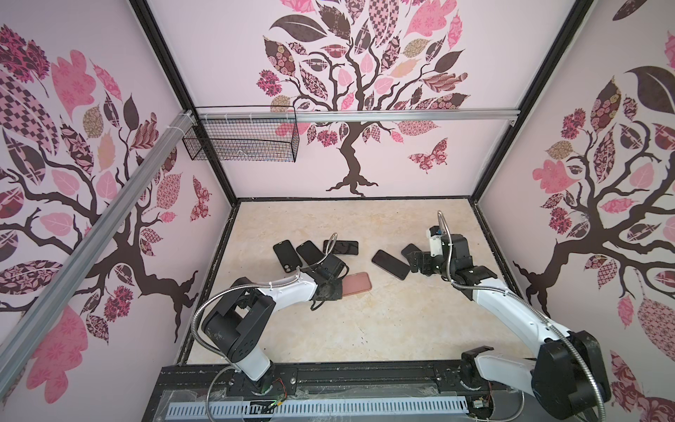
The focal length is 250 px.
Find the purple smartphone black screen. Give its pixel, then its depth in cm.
(392, 264), 101.7 cm
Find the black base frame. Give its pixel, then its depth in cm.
(441, 379), 75.1 cm
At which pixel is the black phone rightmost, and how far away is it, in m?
(410, 248), 1.053 m
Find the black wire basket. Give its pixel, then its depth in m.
(224, 133), 0.968 m
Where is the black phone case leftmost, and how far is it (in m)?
(285, 253), 1.035 m
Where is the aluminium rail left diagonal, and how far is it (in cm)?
(144, 180), 67.4 cm
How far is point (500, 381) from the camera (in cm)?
58.2
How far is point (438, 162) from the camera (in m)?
1.16
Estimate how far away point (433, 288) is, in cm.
94.4
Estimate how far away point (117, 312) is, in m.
0.63
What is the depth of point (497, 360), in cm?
58.8
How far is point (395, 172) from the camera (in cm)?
119.5
